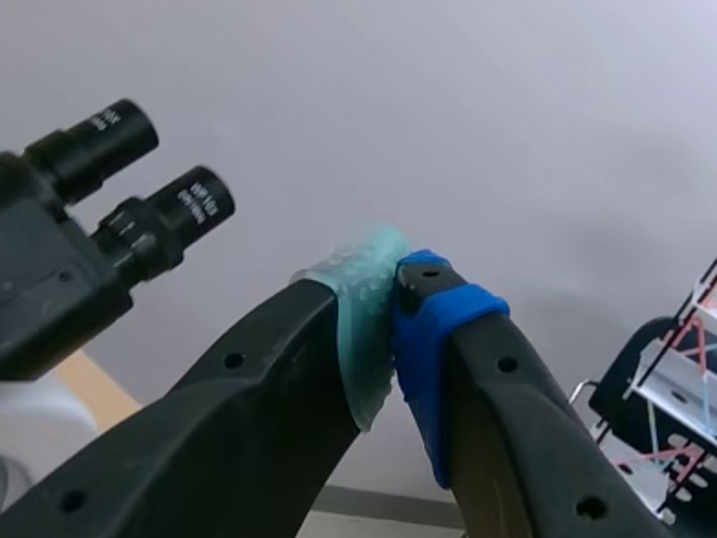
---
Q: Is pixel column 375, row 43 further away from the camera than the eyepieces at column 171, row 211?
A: Yep
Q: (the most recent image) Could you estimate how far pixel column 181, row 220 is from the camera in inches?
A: 12.6 in
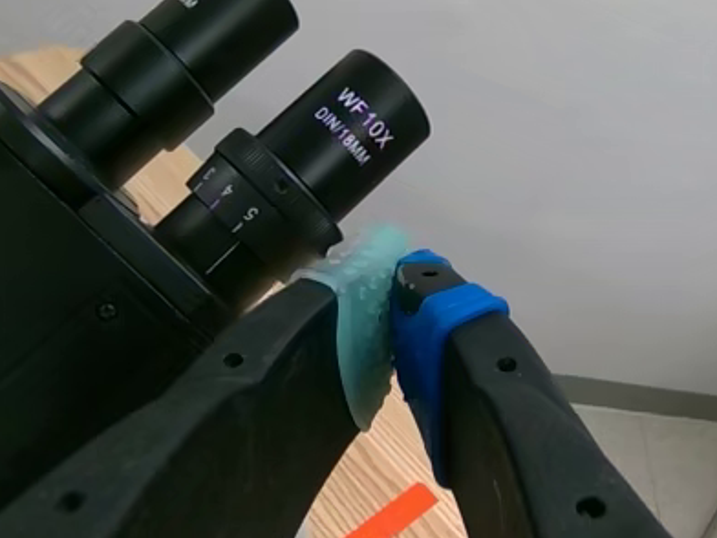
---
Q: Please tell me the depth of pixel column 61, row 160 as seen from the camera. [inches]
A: 5.6 in
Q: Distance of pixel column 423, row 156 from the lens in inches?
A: 43.4 in
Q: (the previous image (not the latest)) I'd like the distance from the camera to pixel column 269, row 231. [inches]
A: 48.8 in
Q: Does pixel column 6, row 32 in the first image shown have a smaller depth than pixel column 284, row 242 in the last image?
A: Nope
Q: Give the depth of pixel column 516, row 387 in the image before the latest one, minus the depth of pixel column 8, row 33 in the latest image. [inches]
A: -39.0 in
